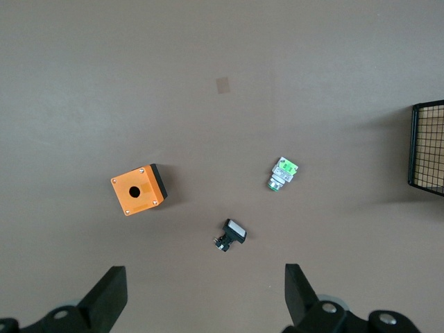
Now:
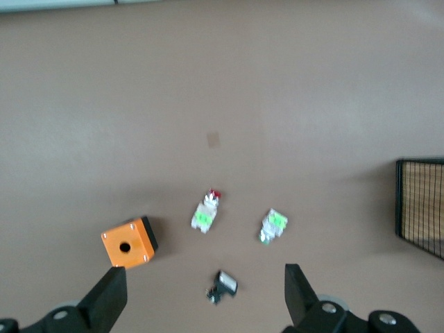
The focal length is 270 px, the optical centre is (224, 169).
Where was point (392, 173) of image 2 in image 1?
[408, 119]
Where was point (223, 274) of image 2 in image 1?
[231, 222]
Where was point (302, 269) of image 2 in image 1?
[311, 217]
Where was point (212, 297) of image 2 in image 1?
[221, 246]
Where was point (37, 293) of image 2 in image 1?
[51, 239]
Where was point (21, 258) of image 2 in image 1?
[33, 206]
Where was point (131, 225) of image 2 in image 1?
[140, 170]
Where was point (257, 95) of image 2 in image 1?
[268, 36]
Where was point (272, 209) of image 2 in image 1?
[282, 157]
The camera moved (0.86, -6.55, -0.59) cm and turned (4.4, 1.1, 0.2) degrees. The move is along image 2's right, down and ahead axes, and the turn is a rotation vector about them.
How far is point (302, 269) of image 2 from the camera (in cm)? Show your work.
In image 1: (311, 217)
Lens distortion: small
With the camera's turn undone = (311, 217) rotated by (-4.4, -1.1, -0.2) degrees = (307, 238)
Shift in y = 238 - 269 = -31 px
Pixels from centre = 238 - 169 = 69 px
Depth = (focal length × move down - pixels from centre × move ahead) / shift = (270 × (-6.55) - 69 × (-0.59)) / (-31) = (-1768.5 - (-40.71)) / (-31) = -1727.79 / (-31) = 55.7 cm
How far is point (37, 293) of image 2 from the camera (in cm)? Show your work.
In image 1: (51, 239)
Lens distortion: small
With the camera's turn undone = (51, 239) rotated by (-4.4, -1.1, -0.2) degrees = (40, 263)
Shift in y = 263 - 293 = -30 px
Pixels from centre = 263 - 169 = 94 px
Depth = (focal length × move down - pixels from centre × move ahead) / shift = (270 × (-6.55) - 94 × (-0.59)) / (-30) = (-1768.5 - (-55.46)) / (-30) = -1713.04 / (-30) = 57.1 cm
